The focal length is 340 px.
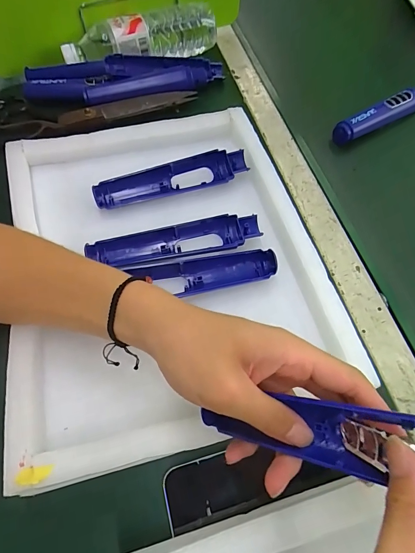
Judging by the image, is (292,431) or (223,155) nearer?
(292,431)

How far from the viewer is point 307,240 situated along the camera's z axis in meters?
0.339

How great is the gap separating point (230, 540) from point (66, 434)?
144 mm

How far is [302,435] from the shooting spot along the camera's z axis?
211 millimetres

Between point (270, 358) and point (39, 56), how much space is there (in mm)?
516

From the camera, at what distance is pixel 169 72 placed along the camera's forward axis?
1.589 feet

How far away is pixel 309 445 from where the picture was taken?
0.212 metres

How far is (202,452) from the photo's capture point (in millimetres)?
287

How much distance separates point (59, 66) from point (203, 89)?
20.4 centimetres

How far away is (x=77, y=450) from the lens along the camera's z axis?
9.78 inches

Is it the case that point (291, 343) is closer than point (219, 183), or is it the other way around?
point (291, 343)

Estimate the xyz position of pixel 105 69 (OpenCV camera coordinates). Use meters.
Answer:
(-0.143, -0.290, 0.481)

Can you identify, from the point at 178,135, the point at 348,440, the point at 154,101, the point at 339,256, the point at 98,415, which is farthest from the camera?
the point at 154,101

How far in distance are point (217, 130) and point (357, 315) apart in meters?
0.271

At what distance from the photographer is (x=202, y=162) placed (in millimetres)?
395

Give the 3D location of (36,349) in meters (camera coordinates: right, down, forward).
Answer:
(-0.145, 0.062, 0.292)

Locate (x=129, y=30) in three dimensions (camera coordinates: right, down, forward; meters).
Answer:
(-0.108, -0.342, 0.477)

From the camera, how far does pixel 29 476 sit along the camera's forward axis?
0.779 feet

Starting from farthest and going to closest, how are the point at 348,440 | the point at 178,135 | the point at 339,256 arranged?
the point at 178,135 > the point at 339,256 > the point at 348,440

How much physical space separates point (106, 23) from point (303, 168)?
1.159 feet

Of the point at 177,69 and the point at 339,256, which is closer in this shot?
the point at 339,256

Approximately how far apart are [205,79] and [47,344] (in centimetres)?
43.0

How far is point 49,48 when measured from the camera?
472 mm
